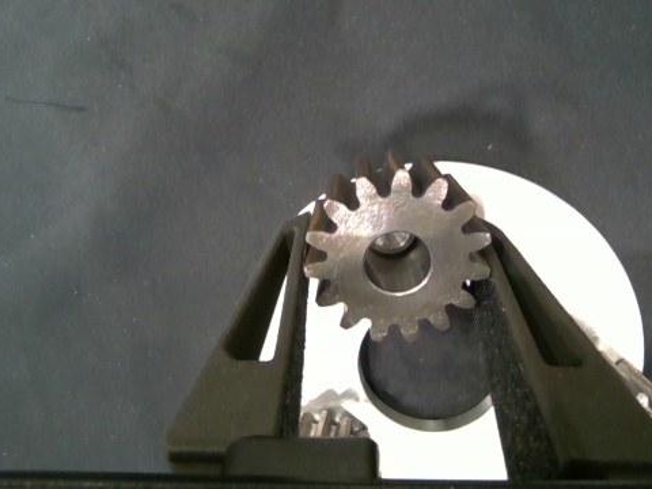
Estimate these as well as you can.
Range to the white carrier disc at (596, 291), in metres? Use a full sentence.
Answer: The white carrier disc at (596, 291) has a depth from the camera of 0.136 m.
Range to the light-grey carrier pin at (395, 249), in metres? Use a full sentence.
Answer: The light-grey carrier pin at (395, 249) has a depth from the camera of 0.120 m.
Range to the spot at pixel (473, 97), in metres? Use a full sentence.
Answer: The spot at pixel (473, 97) has a depth from the camera of 0.134 m.
